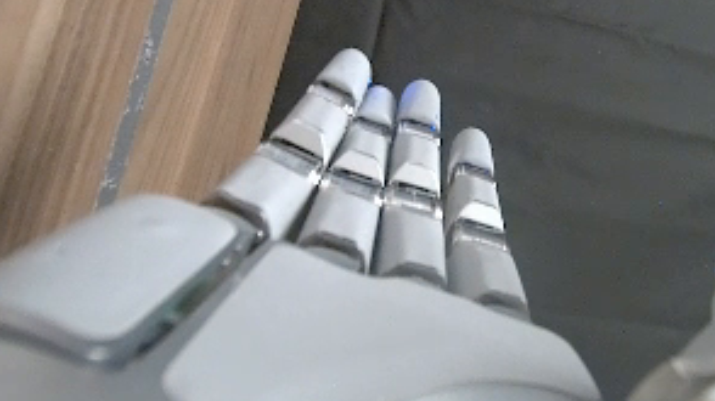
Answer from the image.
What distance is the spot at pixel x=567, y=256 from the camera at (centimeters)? 56.0
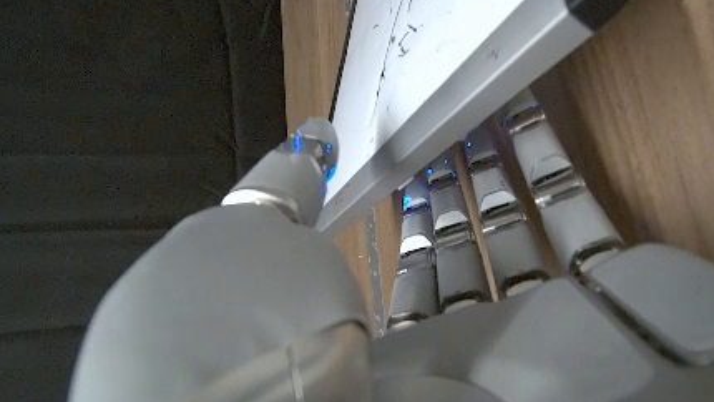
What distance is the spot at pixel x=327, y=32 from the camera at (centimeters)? 48.3
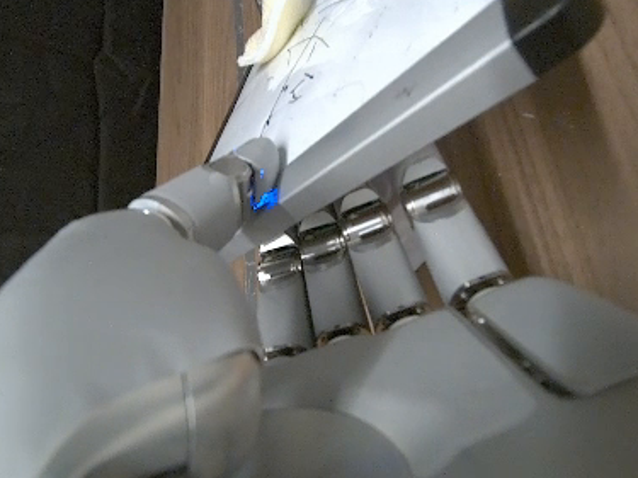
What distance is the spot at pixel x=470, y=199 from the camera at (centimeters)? 20.7
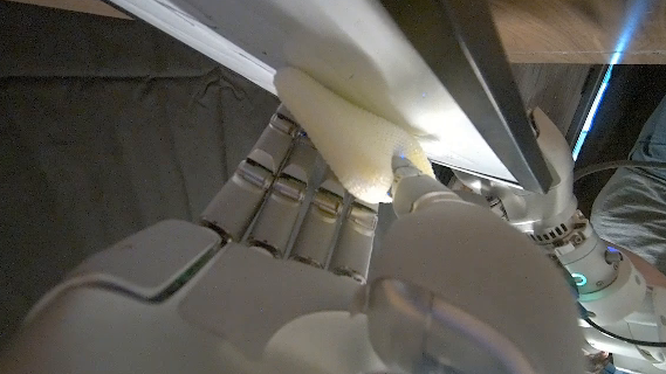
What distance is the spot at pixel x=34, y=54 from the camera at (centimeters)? 41.4
